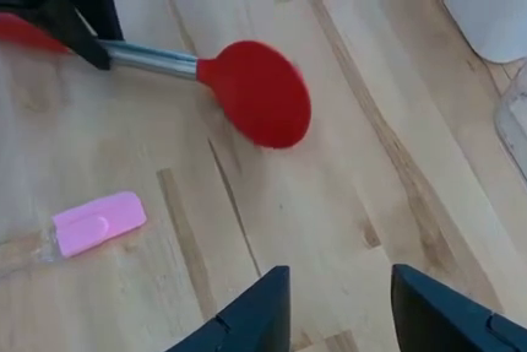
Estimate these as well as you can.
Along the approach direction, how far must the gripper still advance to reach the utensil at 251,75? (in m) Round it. 0.20 metres
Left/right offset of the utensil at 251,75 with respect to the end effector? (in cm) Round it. left 5 centimetres
